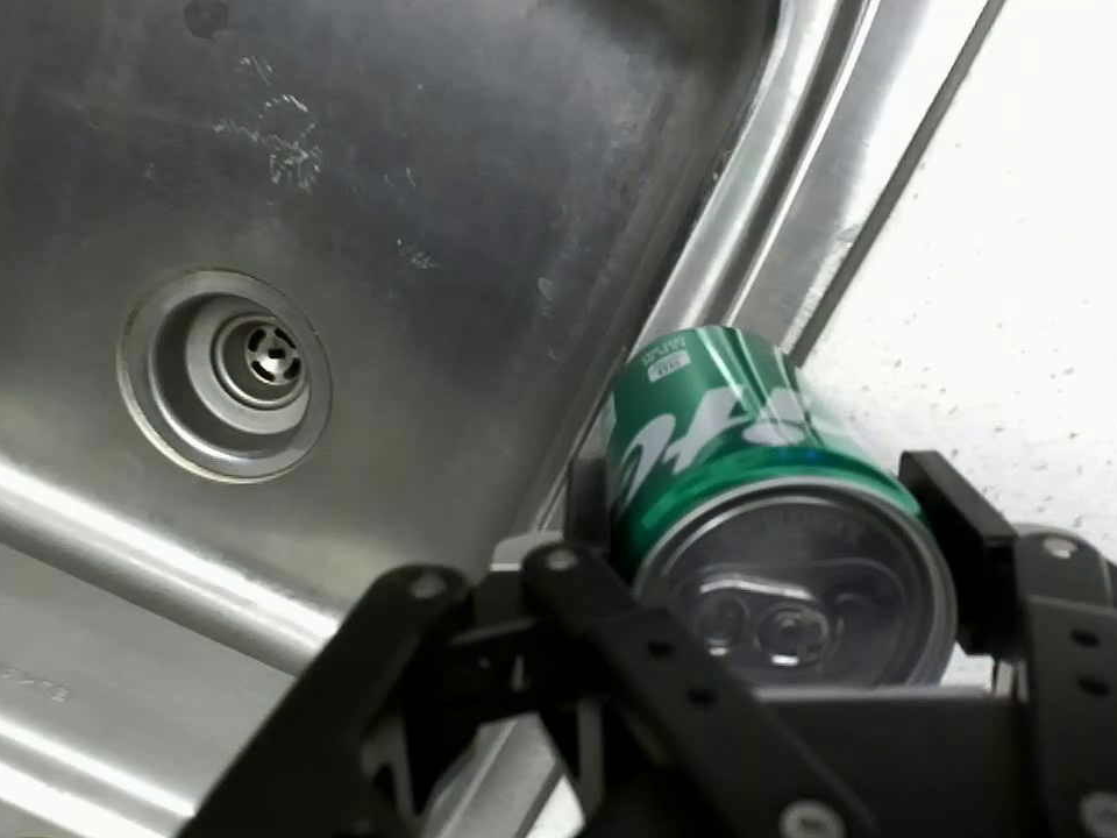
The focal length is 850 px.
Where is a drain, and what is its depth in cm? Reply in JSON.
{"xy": [222, 350], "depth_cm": 47.9}
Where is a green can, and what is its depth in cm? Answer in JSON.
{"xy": [770, 533], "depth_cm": 13.8}
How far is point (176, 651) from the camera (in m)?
0.443
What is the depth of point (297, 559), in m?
0.463
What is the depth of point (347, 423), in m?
0.444
